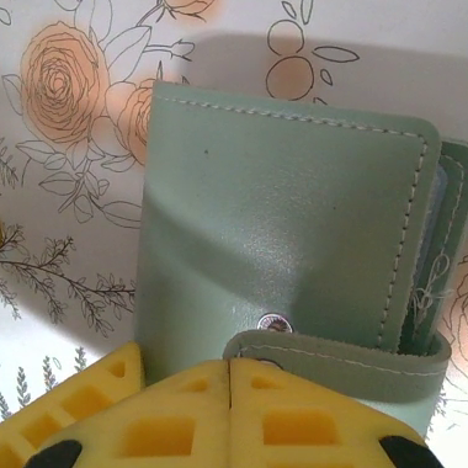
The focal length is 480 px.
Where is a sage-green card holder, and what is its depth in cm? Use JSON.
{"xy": [302, 230], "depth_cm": 9.8}
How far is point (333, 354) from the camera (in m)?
0.091
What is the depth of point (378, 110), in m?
0.111
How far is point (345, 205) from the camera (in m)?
0.094
